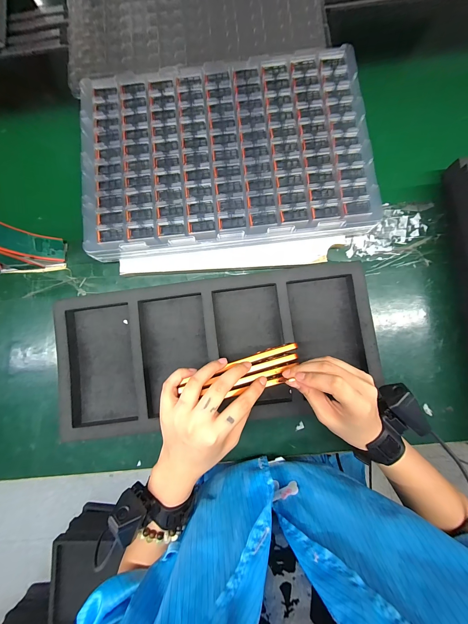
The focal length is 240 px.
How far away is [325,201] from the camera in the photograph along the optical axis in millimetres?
360

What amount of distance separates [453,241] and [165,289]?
0.46 m

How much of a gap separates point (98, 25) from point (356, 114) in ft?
1.61

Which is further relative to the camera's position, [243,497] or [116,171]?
[116,171]

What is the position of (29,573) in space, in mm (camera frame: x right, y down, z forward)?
(-962, 1232, 1120)

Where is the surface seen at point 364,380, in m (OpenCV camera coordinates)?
(0.140, 0.074, 0.257)

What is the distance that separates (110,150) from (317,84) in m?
0.35

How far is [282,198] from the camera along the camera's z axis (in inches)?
14.35

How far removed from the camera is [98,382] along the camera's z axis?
38.7 centimetres

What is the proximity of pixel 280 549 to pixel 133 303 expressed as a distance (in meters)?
0.35

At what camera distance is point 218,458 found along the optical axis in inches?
10.70

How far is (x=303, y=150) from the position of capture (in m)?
0.37

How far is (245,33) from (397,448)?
677 millimetres

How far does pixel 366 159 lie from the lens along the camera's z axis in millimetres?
365

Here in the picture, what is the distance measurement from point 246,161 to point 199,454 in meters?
0.41

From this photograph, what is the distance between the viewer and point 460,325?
1.221ft

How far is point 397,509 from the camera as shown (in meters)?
0.24

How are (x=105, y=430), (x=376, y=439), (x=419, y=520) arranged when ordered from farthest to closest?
(x=105, y=430), (x=376, y=439), (x=419, y=520)

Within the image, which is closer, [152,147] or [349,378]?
[349,378]

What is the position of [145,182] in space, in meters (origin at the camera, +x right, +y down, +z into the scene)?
(-0.140, -0.203, 0.374)

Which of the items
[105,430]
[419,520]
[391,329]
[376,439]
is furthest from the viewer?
[391,329]

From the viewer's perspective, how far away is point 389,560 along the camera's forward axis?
21.1cm

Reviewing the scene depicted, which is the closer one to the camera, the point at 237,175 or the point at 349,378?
the point at 349,378
